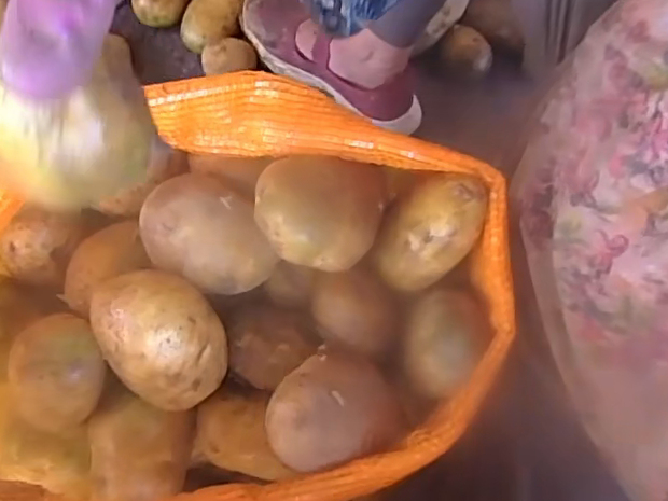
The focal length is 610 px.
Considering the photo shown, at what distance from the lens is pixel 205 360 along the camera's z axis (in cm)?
32.0

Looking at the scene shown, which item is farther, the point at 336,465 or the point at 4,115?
the point at 336,465

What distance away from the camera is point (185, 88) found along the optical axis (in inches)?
12.40

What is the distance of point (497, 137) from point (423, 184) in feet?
1.611

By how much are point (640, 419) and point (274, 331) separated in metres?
0.186

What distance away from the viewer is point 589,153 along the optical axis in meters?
0.290

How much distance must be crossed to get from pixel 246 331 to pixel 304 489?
9.6 centimetres

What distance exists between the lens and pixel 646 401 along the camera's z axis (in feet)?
0.839

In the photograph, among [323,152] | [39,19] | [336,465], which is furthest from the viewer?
[323,152]

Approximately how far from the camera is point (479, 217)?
32.9 centimetres

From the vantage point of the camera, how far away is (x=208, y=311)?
1.061 ft

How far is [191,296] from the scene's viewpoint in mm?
316

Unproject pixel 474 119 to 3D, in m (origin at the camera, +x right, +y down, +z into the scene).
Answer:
(0.179, -0.168, 0.790)

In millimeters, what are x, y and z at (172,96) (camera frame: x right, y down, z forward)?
(-83, -79, 312)

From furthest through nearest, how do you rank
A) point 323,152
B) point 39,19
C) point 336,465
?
point 323,152
point 336,465
point 39,19

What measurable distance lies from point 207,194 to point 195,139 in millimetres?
33

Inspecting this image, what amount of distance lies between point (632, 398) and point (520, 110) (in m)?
0.582

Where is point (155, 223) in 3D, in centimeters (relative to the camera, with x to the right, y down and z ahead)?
(-9.5, -1.4, 32.2)

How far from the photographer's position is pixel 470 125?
792 mm

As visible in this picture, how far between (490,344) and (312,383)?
0.095 meters

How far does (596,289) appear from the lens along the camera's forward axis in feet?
0.962

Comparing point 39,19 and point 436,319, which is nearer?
point 39,19

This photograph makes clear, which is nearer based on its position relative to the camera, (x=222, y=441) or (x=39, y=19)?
(x=39, y=19)
